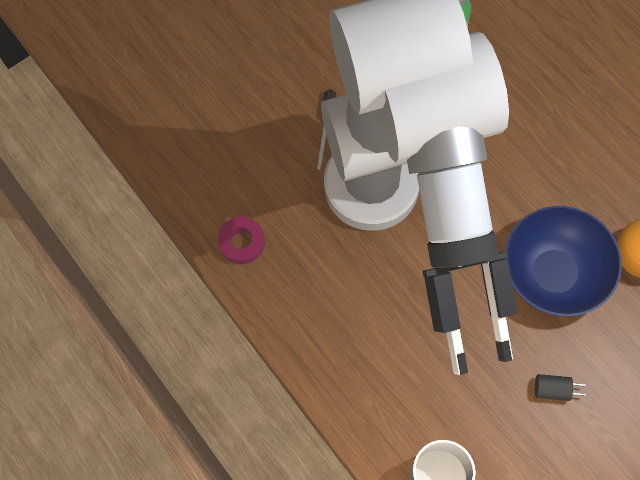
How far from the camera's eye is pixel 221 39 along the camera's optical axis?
1503 mm

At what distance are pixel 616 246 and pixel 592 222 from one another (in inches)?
1.86

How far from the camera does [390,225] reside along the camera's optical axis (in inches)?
54.44

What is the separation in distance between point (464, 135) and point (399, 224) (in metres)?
0.460

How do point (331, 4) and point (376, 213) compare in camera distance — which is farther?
point (331, 4)

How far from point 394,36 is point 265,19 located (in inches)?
25.44

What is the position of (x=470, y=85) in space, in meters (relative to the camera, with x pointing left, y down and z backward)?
(-0.142, -0.146, -0.926)

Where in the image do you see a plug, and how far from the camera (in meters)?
(555, 387), 1.283 meters

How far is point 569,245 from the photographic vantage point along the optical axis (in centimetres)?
137.1

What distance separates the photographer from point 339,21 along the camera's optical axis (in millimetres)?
911

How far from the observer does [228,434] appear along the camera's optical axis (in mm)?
2067

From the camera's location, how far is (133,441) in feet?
6.780

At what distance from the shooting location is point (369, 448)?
4.233 ft

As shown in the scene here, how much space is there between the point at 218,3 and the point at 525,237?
597 mm

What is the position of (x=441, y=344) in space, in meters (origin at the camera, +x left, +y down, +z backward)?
(-0.166, 0.142, -1.335)

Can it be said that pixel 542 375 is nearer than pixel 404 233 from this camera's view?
Yes

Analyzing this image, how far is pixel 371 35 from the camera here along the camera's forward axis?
0.903 meters

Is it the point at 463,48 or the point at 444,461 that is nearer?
the point at 463,48
